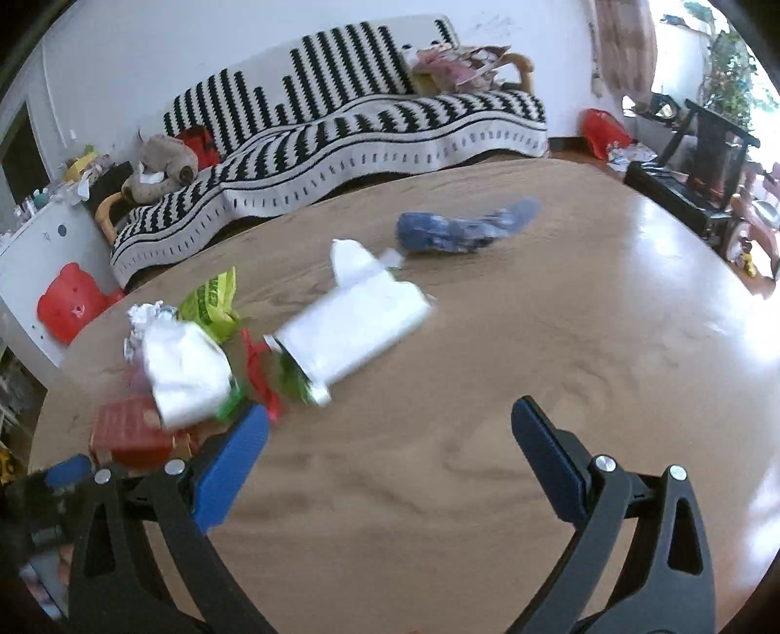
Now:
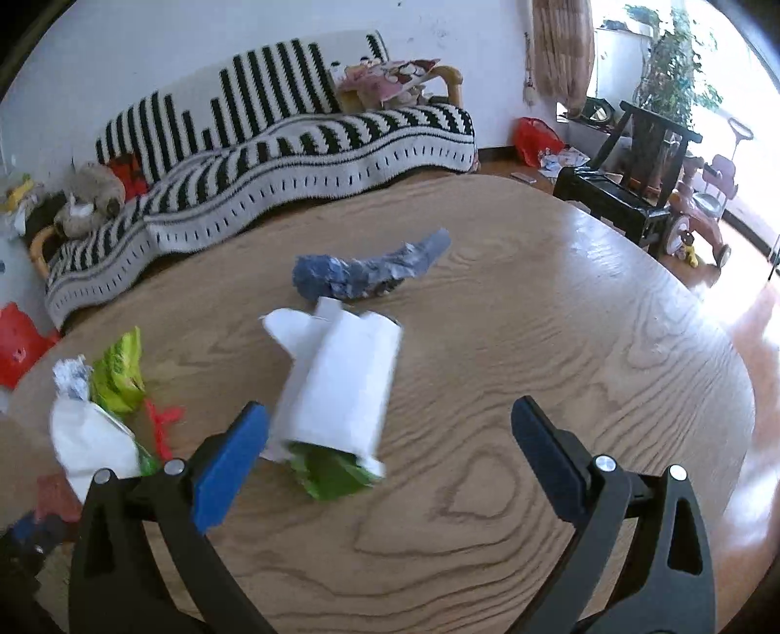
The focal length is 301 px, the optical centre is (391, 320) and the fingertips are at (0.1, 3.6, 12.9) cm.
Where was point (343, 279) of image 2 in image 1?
[444, 234]
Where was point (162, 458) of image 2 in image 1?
[252, 384]
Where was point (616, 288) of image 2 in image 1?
[676, 276]
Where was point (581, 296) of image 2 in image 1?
[643, 279]
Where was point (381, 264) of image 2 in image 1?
[478, 223]
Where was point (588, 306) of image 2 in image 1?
[649, 289]
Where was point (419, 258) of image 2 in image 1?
[513, 220]
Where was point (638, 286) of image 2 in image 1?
[697, 277]
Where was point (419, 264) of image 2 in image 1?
[512, 226]
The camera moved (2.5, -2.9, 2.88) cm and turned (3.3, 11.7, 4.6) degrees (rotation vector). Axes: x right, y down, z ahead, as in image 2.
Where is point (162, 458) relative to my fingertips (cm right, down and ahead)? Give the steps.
Match in image 1: (252, 384)
Lens distortion: too large to triangulate
Depth ≈ 15.0 cm
Right of the camera ≈ -16.5 cm
Down from the camera ≈ 9.9 cm
From the fingertips = (right, down, depth) - fingertips = (-16.5, 9.9, 15.0) - (0.1, 3.6, 12.9) = (-16.6, 6.3, 2.1) cm
Between the fingers? no
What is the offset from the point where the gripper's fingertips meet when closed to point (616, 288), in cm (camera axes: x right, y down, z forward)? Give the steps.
Match in image 1: (676, 276)
Lens distortion: too large to triangulate
Depth ≈ 22.0 cm
Right of the camera ≈ 20.9 cm
Down from the camera ≈ -2.9 cm
From the fingertips = (right, down, depth) - fingertips = (20.9, -2.9, 22.0) - (0.1, 3.6, 12.9) = (20.8, -6.5, 9.1) cm
Between the fingers? no
